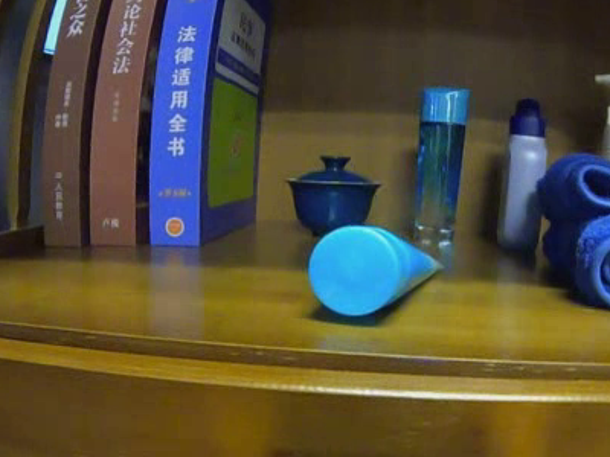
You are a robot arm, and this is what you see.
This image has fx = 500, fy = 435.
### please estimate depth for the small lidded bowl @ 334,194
14.7 in

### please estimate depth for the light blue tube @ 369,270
6.5 in

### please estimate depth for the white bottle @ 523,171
14.3 in

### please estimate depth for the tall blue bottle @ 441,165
14.9 in

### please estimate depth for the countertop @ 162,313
6.8 in

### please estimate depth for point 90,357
5.4 in

